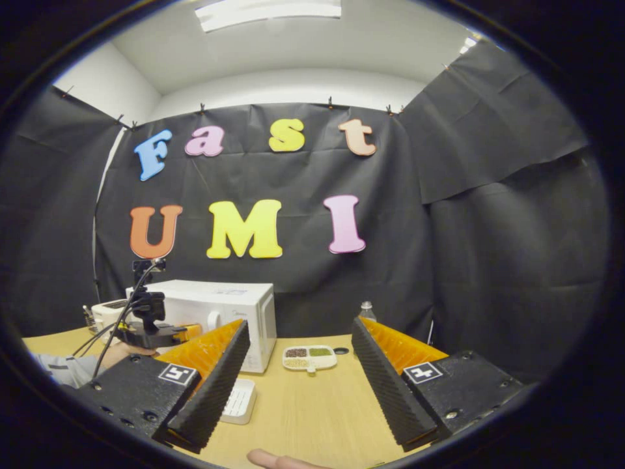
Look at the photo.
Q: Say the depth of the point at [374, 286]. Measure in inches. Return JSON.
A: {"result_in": 35.7}
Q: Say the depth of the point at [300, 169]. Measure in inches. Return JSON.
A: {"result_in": 39.5}
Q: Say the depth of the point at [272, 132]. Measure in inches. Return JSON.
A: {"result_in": 40.3}
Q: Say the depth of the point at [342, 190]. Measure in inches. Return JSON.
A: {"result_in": 38.9}
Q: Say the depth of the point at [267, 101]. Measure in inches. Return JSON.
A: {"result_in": 44.4}
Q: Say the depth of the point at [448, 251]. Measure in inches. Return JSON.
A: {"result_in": 29.9}
